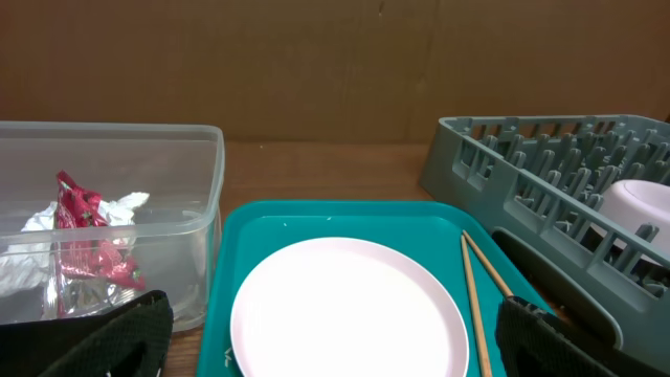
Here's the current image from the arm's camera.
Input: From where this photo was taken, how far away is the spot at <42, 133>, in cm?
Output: 32.3 centimeters
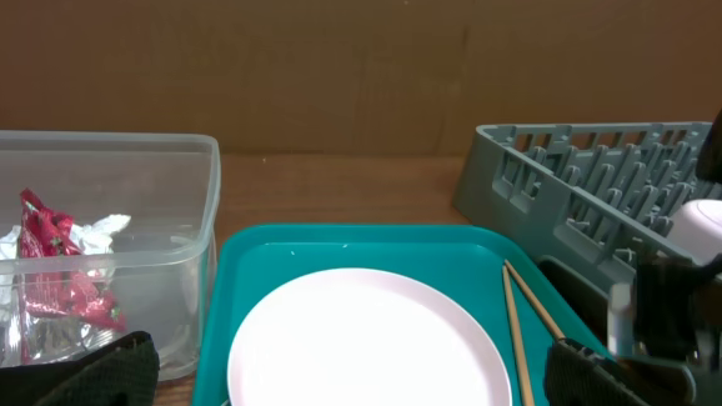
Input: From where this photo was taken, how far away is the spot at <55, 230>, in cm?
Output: 28.7 centimeters
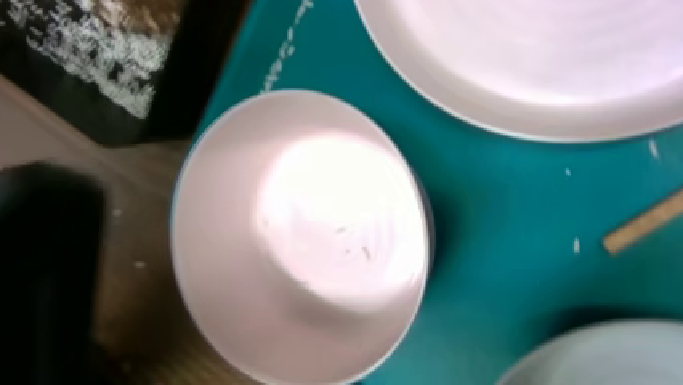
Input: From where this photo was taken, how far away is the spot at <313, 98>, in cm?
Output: 20.3 centimeters
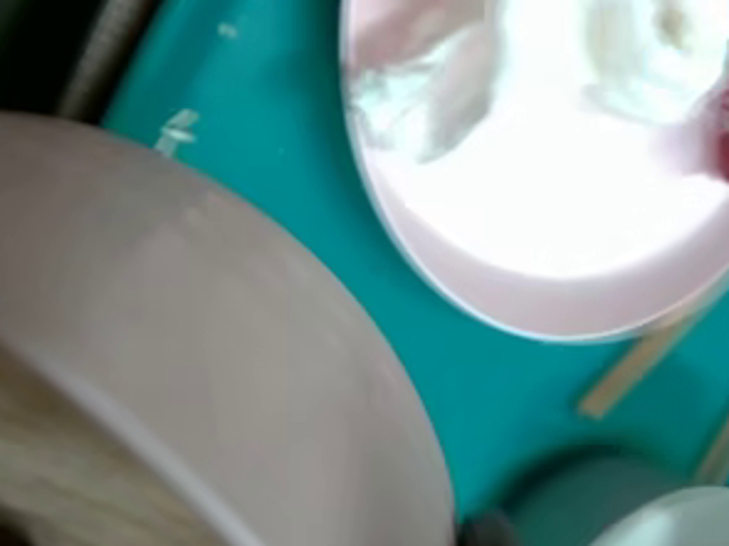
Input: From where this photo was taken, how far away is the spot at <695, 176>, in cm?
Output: 27.1 centimeters
